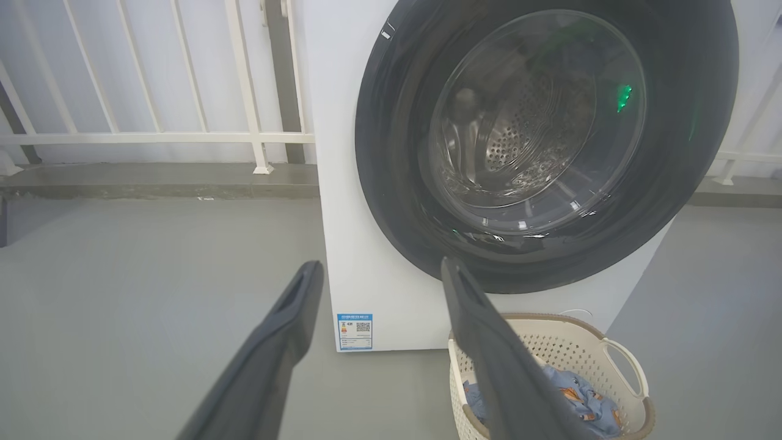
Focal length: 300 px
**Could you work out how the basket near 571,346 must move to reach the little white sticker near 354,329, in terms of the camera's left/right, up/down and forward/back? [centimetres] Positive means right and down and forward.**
-39.7, -3.4, -0.1

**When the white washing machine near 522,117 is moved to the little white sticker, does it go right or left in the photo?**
left

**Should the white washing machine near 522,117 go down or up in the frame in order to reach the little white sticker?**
down

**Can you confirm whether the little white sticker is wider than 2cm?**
yes

